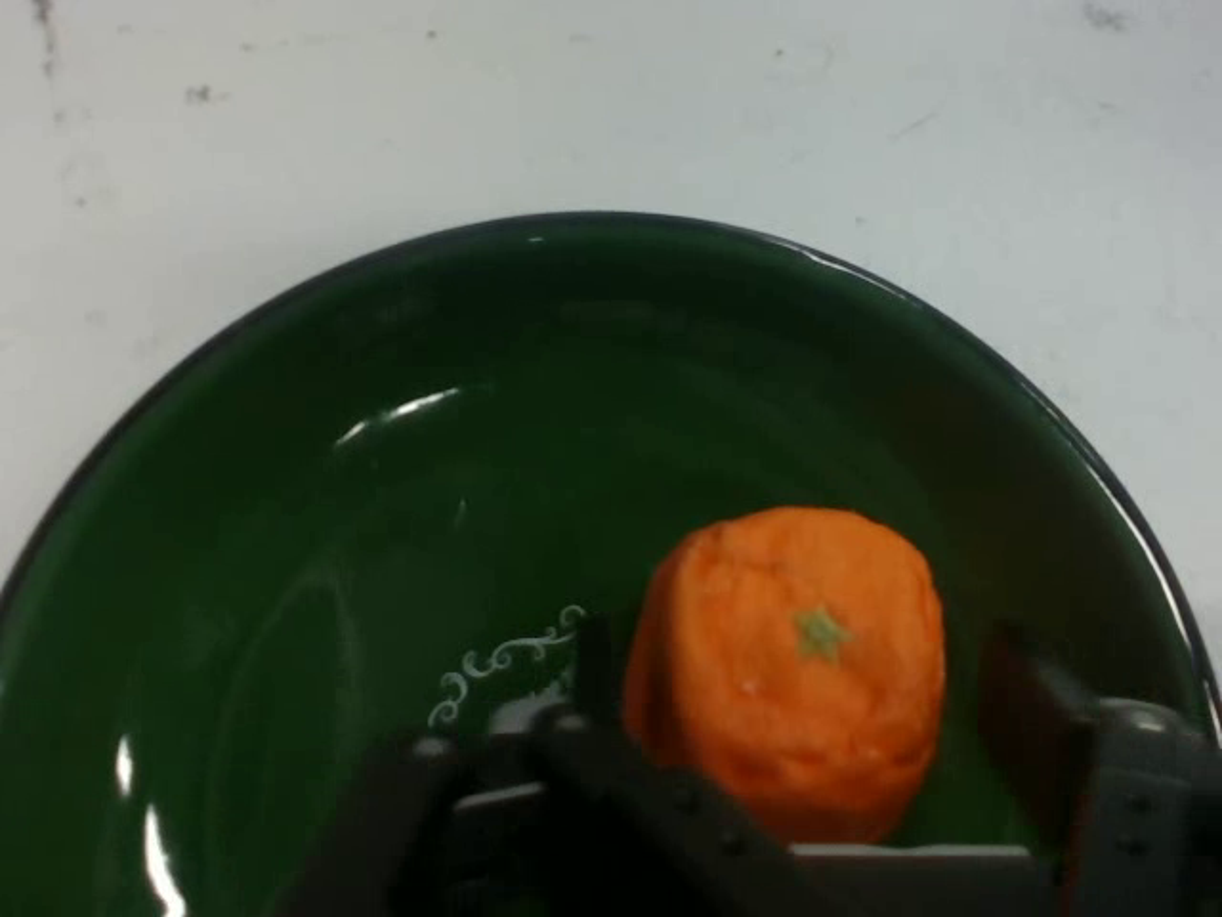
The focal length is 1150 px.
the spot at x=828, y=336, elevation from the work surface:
1.9 cm.
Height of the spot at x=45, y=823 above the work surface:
2.2 cm.
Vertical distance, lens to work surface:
23.3 cm.
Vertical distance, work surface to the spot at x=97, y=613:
2.4 cm.
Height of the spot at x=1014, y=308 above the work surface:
0.0 cm.
